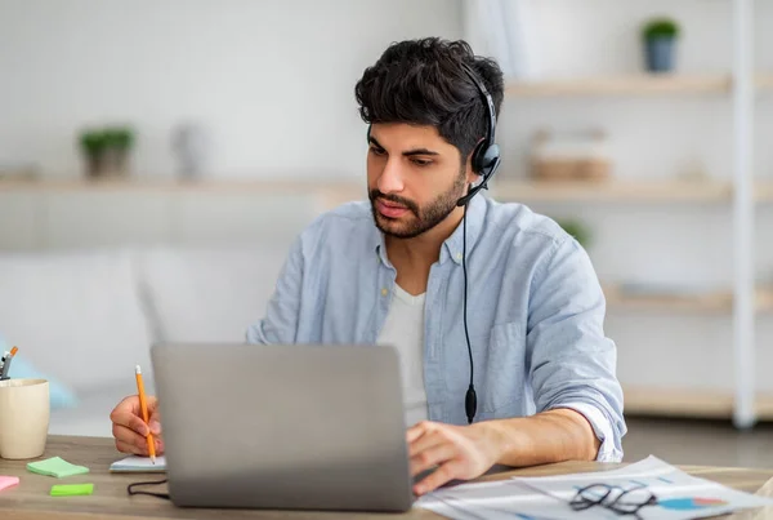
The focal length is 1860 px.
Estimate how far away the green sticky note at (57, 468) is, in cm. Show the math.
Edges: (30, 462), (86, 473)
Real size ≈ 8.9 cm
Apparent size = √((86 - 30)² + (473 - 462)²) = 57 px
Depth = focal length · real size / apparent size = 1860 · 8.9 / 57 = 290.4 cm
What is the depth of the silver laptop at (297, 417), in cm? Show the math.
Edges: (160, 424), (405, 427)
Real size ≈ 34.0 cm
Apparent size = √((405 - 160)² + (427 - 424)²) = 245 px
Depth = focal length · real size / apparent size = 1860 · 34.0 / 245 = 258.1 cm
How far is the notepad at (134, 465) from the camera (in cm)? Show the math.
Edges: (110, 464), (166, 464)
Real size ≈ 8.7 cm
Apparent size = 166 - 110 = 56 px
Depth = focal length · real size / apparent size = 1860 · 8.7 / 56 = 289.0 cm
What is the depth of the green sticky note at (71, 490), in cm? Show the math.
Edges: (49, 491), (93, 489)
Real size ≈ 6.5 cm
Apparent size = √((93 - 49)² + (491 - 489)²) = 44 px
Depth = focal length · real size / apparent size = 1860 · 6.5 / 44 = 274.8 cm
